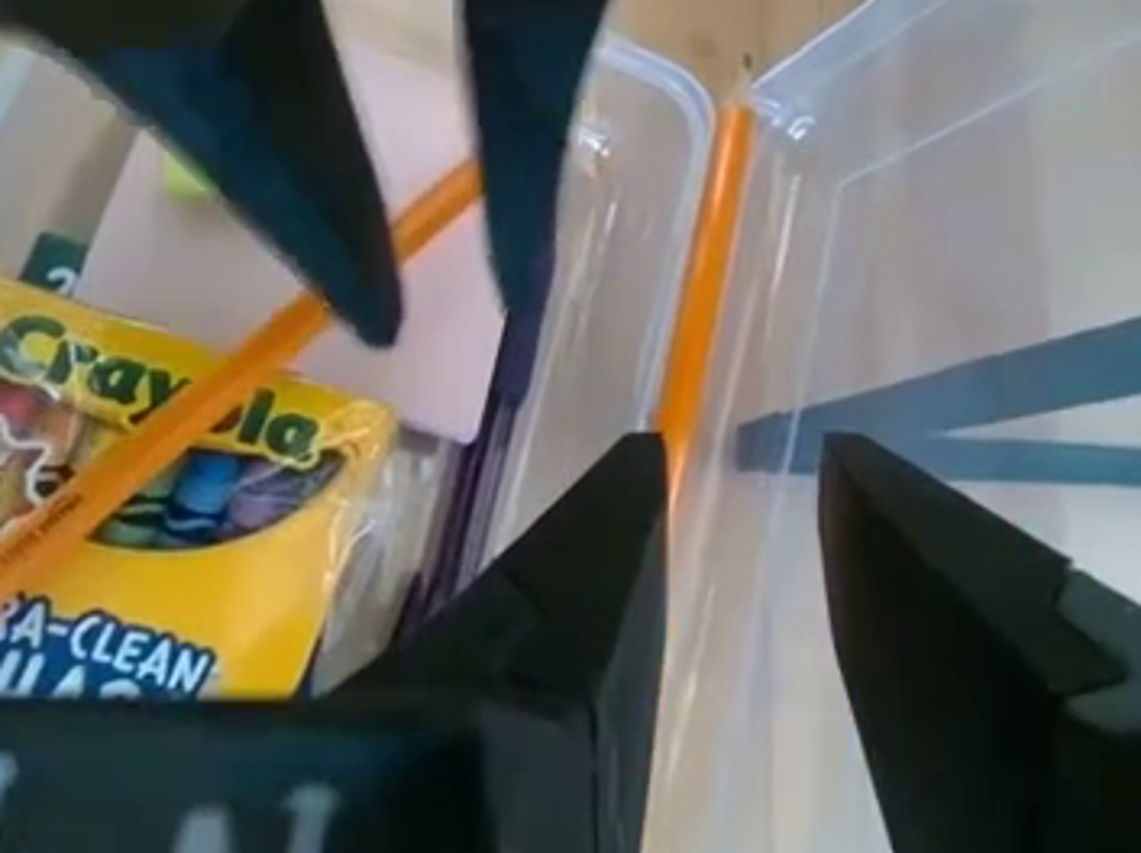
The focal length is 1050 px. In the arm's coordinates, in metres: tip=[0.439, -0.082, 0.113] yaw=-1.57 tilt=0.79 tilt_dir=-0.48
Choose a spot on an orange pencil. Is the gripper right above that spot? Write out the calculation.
Orange pencil: pixel (21, 560)
Spot straight below the gripper: (430, 577)
Offset right in the image ≈ -0.073 m
Offset up in the image ≈ -0.002 m
Image right, in the arm's axes = (cos(yaw), sin(yaw)) = (cos(-1.57), sin(-1.57)) = (0.001, -1.000)
Image up, in the arm's axes = (-sin(yaw), cos(yaw)) = (1.000, 0.001)
Move = offset right · image right + offset up · image up = -0.073 · (0.001, -1.000) + (-0.002) · (1.000, 0.001) = (-0.002, 0.073) m
Goal = tip + move = (0.439, -0.082) + (-0.002, 0.073) = (0.437, -0.009) m
Length of the move = √((-0.002)² + 0.073²) = 0.073 m
Lined up (within 0.02 m)? 0.073 ≥ 0.02, so no
